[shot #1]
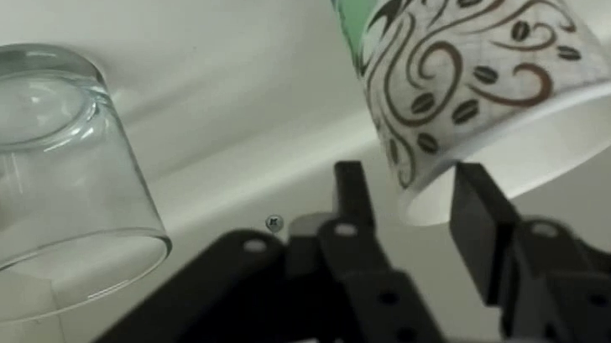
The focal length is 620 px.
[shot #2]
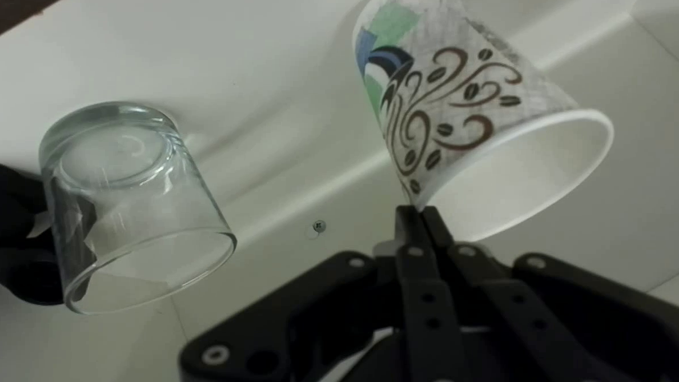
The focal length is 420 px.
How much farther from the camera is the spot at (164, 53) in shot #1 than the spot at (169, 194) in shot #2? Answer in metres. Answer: 0.066 metres
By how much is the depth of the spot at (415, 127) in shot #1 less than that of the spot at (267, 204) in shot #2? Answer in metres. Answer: 0.228 metres
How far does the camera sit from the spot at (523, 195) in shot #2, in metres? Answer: 0.206 metres
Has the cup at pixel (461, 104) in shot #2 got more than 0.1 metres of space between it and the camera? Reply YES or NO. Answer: YES
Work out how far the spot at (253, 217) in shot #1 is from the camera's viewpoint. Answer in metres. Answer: 0.457 metres
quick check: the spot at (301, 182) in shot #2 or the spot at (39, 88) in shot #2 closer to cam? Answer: the spot at (39, 88) in shot #2
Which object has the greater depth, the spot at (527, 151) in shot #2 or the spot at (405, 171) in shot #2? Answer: the spot at (527, 151) in shot #2
